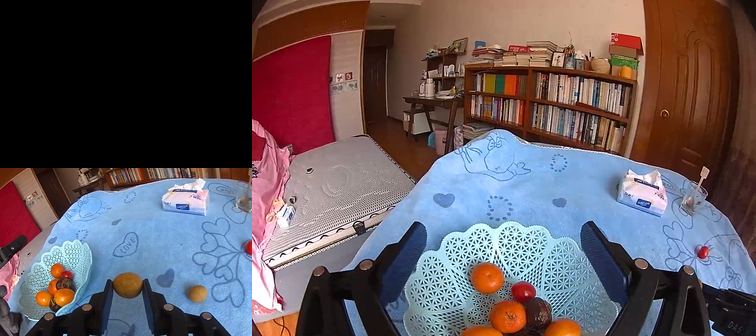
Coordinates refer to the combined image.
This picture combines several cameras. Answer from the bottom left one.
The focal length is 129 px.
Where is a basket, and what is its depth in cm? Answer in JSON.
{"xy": [78, 250], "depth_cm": 30.3}
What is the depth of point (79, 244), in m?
0.296
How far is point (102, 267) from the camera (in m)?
0.277
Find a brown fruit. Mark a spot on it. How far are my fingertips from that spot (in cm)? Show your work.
Where the fingertips would meet: pixel (128, 285), depth: about 12.9 cm
Brown fruit: pixel (127, 285), depth: about 10.9 cm
Ahead = object depth - fingertip depth = 10.9 - 12.9 = -2.0 cm
Right of the fingertips: about -0.1 cm
Down from the fingertips: about -0.6 cm
Total distance = sqrt(ahead^2 + right^2 + down^2) = sqrt((-2.0)^2 + (-0.1)^2 + (-0.6)^2) = 2.1 cm
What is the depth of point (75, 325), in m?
0.061
